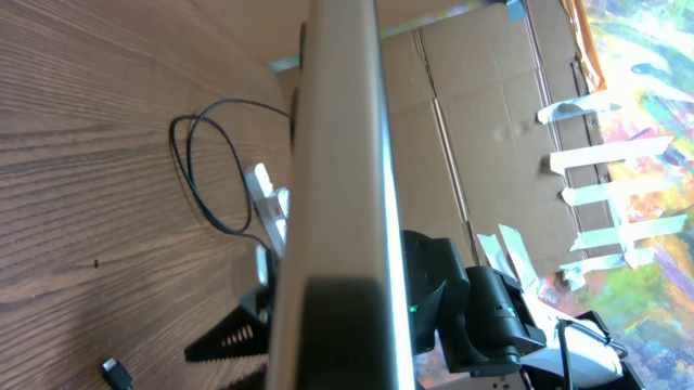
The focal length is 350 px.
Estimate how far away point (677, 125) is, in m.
1.002
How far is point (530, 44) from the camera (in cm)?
100.3
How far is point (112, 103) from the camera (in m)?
0.350
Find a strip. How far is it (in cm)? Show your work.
Location: (630, 150)
Opposite edges: (550, 165), (667, 145)
Apparent size = √((667 − 550)² + (165 − 145)²) = 119 px
Actual size ≈ 33.1 cm
Depth = focal length × actual size ÷ apparent size = 350 × 33.1 ÷ 119 = 97.4 cm
